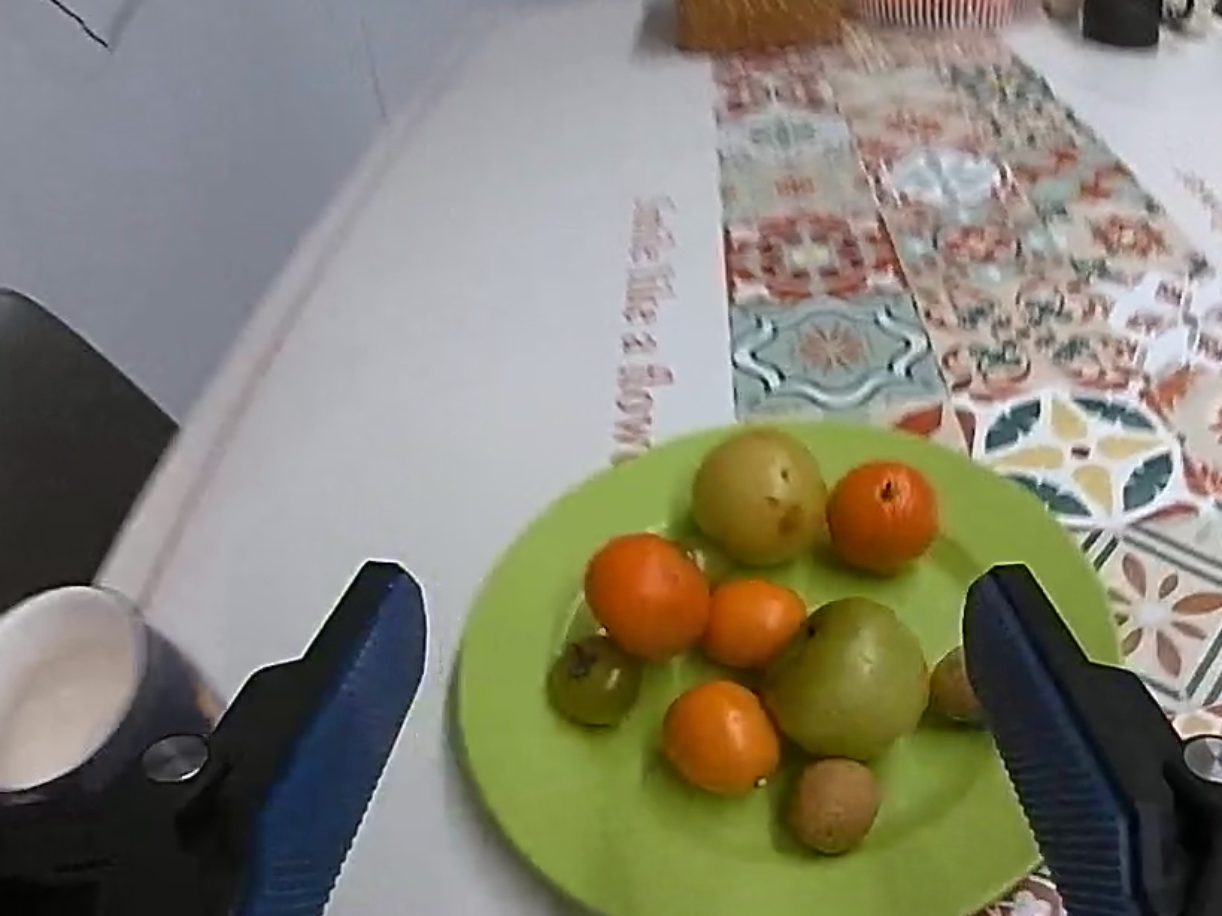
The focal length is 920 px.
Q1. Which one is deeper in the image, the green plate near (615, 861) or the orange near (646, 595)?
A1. the orange

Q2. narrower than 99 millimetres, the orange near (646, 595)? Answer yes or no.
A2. yes

